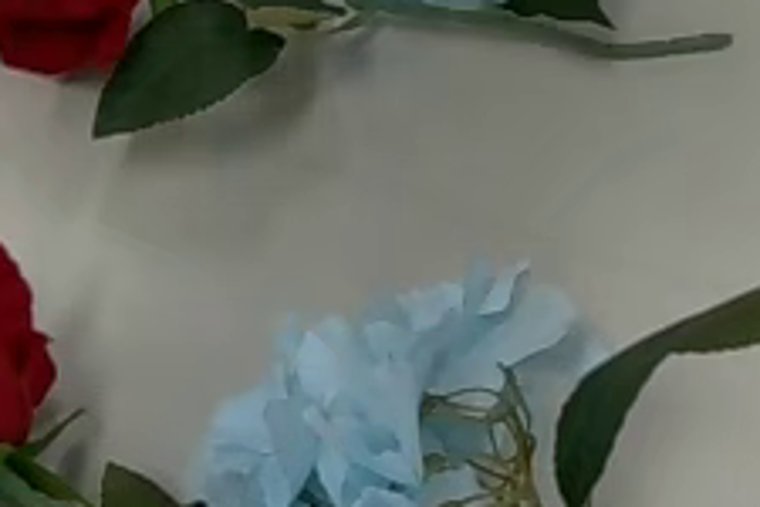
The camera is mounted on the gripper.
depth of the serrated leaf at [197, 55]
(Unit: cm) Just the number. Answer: 43.0
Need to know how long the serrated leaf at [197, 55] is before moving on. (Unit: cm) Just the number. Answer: 5.6
